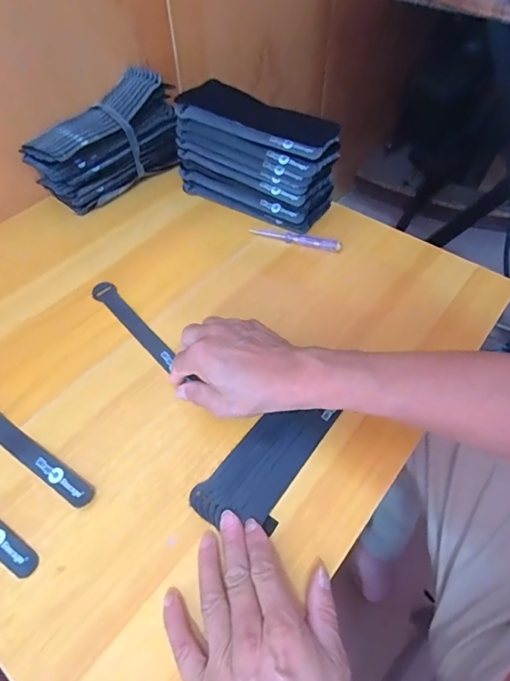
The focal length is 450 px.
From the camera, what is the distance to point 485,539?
430 millimetres

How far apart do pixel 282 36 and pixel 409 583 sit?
1.132 metres

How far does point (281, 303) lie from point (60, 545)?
1.238 ft

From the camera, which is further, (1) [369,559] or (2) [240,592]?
(1) [369,559]

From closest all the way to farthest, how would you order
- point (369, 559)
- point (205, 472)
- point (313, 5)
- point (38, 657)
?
1. point (38, 657)
2. point (205, 472)
3. point (369, 559)
4. point (313, 5)

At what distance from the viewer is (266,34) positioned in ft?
3.276

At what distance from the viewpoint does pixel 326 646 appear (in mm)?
299

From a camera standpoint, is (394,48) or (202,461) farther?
(394,48)

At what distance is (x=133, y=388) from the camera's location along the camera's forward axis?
0.454 metres

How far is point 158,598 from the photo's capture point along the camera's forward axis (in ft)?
1.096

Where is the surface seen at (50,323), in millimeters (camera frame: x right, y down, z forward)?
(-233, -19, 510)

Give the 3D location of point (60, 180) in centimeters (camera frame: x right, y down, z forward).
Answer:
(-24.6, -20.3, 56.9)

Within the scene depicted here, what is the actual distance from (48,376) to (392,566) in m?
0.581

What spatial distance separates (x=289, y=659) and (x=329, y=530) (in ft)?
0.350

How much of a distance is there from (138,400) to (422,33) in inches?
47.55

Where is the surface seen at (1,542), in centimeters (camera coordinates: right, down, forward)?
(-20.5, 16.4, 36.3)

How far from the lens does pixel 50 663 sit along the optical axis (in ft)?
1.017

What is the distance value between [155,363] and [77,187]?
28.1 cm

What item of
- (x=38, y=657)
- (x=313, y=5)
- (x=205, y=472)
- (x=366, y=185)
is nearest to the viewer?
(x=38, y=657)

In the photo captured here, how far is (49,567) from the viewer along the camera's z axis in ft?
1.157

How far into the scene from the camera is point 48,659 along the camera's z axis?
1.021 ft

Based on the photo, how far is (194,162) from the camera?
0.602m
